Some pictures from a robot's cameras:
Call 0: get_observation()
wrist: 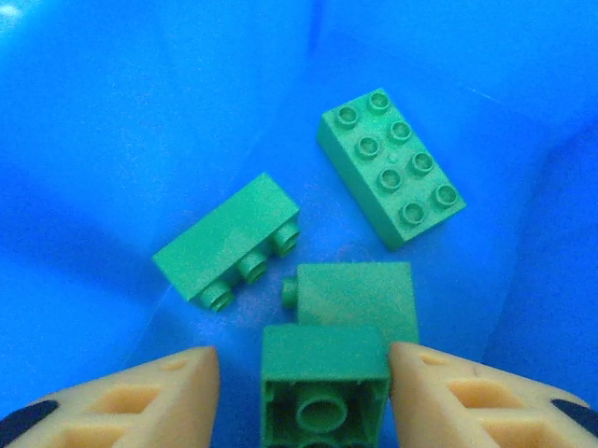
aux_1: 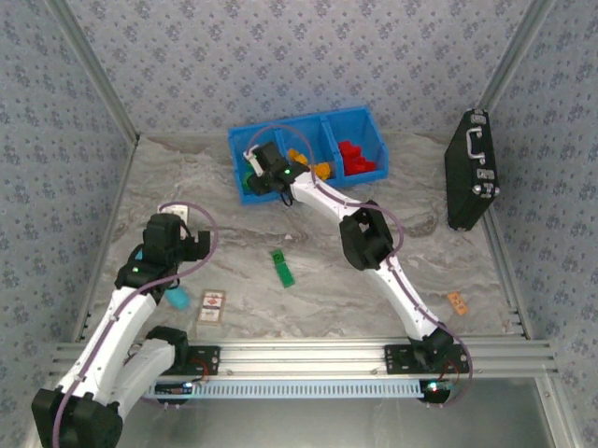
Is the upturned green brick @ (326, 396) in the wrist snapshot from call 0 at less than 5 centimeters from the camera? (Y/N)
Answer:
N
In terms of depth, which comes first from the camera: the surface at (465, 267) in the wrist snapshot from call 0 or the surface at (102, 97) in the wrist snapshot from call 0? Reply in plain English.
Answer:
Closer: the surface at (102, 97) in the wrist snapshot from call 0
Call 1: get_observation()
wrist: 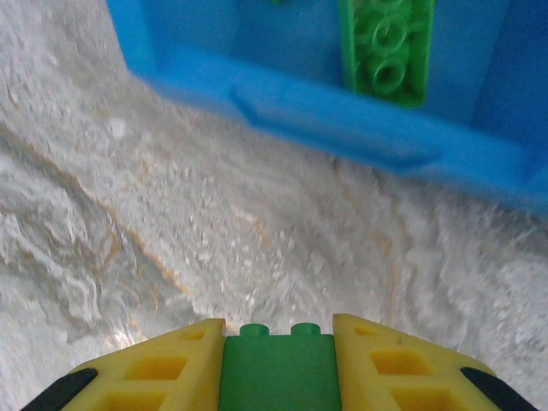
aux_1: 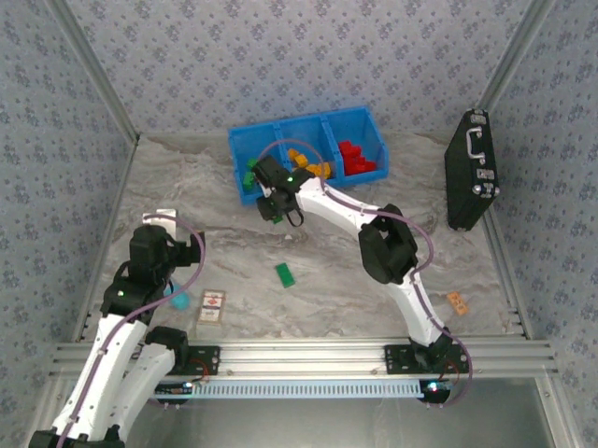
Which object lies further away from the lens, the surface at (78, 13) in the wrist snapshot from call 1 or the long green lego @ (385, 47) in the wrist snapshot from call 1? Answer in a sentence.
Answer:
The surface at (78, 13) in the wrist snapshot from call 1 is more distant.
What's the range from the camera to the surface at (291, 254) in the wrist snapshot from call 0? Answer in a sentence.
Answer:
The surface at (291, 254) in the wrist snapshot from call 0 sits about 14.7 centimeters away.
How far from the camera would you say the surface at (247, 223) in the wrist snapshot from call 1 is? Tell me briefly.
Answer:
Roughly 17.0 centimeters from the viewpoint.
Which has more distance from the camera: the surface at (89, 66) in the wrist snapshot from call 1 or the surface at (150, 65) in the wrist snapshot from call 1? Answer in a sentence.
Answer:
The surface at (89, 66) in the wrist snapshot from call 1 lies farther out.
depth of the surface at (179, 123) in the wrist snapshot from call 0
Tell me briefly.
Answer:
Estimated at 10.8 centimeters.
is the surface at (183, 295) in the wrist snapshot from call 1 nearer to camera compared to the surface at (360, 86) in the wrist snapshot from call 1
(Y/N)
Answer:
N
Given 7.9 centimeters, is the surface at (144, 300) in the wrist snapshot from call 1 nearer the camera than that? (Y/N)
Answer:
N
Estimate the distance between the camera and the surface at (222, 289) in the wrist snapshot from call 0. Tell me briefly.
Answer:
Depth: 11.8 centimeters.
